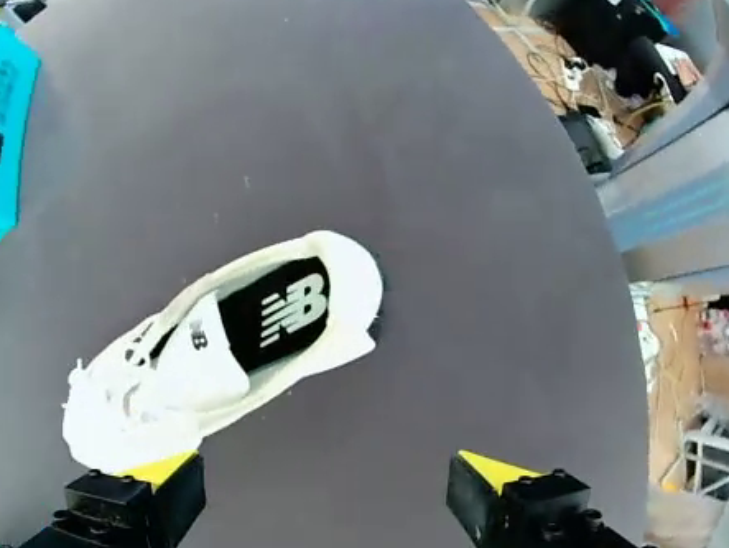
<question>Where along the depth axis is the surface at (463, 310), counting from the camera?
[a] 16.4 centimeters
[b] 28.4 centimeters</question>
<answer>b</answer>
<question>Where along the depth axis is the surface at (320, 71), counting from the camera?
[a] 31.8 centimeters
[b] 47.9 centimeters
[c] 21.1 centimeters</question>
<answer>a</answer>
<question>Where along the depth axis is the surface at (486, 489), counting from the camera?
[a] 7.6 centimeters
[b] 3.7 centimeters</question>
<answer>a</answer>
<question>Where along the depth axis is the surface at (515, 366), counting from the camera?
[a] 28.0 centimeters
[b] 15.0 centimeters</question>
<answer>a</answer>
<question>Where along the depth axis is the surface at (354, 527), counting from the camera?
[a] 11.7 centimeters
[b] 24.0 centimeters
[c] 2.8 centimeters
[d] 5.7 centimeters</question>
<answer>b</answer>
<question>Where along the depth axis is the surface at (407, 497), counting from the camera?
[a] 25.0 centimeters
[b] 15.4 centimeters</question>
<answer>a</answer>
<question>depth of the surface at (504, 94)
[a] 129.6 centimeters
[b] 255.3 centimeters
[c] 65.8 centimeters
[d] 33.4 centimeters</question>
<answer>d</answer>
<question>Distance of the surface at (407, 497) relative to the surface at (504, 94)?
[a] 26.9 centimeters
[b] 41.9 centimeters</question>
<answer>b</answer>
